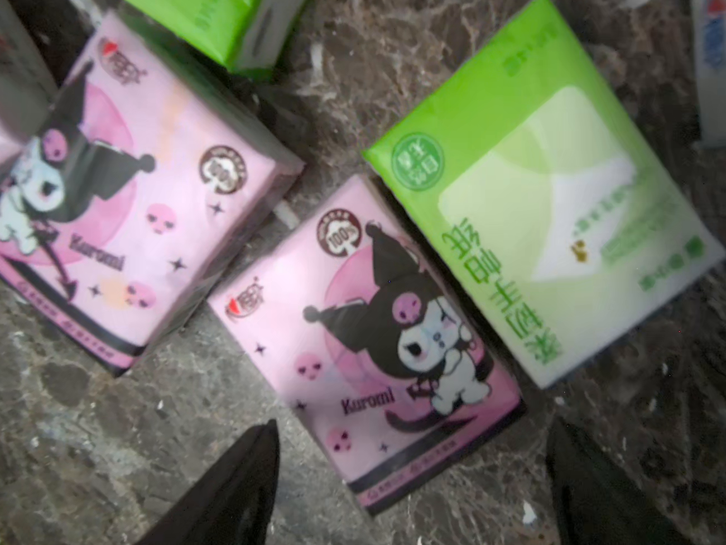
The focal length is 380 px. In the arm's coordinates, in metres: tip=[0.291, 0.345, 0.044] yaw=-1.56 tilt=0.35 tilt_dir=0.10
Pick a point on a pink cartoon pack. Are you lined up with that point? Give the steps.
Pink cartoon pack: pixel (366, 346)
Going straight down, the gripper lands at: (411, 431)
Offset right in the picture ≈ -0.012 m
Offset up in the picture ≈ 0.022 m
Picture right, in the arm's axes = (cos(yaw), sin(yaw)) = (cos(-1.56), sin(-1.56)) = (0.011, -1.000)
Picture up, in the arm's axes = (-sin(yaw), cos(yaw)) = (1.000, 0.011)
Move = offset right * picture right + offset up * picture up = -0.012 * (0.011, -1.000) + 0.022 * (1.000, 0.011) = (0.022, 0.012) m
Target = tip + move = (0.291, 0.345) + (0.022, 0.012) = (0.313, 0.357) m
Distance to move = sqrt(0.022^2 + 0.012^2) = 0.025 m
Lined up (within 0.02 m)? 0.025 >= 0.02, so no
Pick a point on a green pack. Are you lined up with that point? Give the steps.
Green pack: pixel (544, 188)
Going straight down, the gripper lands at: (411, 431)
Offset right in the picture ≈ 0.030 m
Offset up in the picture ≈ 0.059 m
Picture right, in the arm's axes = (cos(yaw), sin(yaw)) = (cos(-1.56), sin(-1.56)) = (0.011, -1.000)
Picture up, in the arm's axes = (-sin(yaw), cos(yaw)) = (1.000, 0.011)
Move = offset right * picture right + offset up * picture up = 0.030 * (0.011, -1.000) + 0.059 * (1.000, 0.011) = (0.059, -0.029) m
Target = tip + move = (0.291, 0.345) + (0.059, -0.029) = (0.350, 0.316) m
Distance to move = sqrt(0.059^2 + (-0.029)^2) = 0.066 m
Lined up (within 0.02 m)? 0.066 >= 0.02, so no
